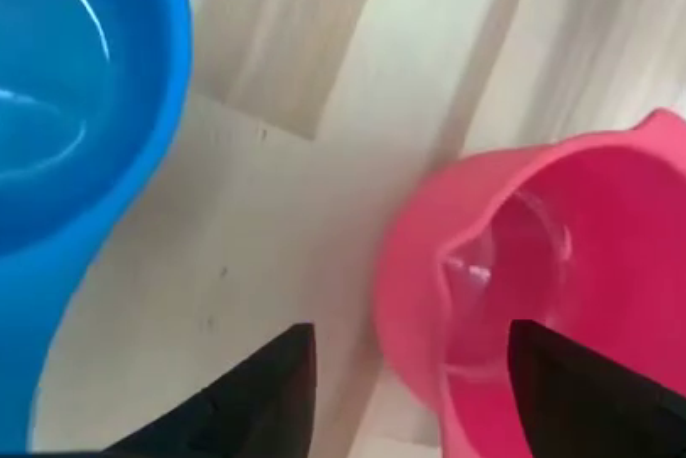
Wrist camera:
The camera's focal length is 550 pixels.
Measured along the approach axis, the fingertips are short of the blue cup by 2.8 cm.
Lining the jaws up with the blue cup requires a translation of 8.7 cm to the left and 5.7 cm up.
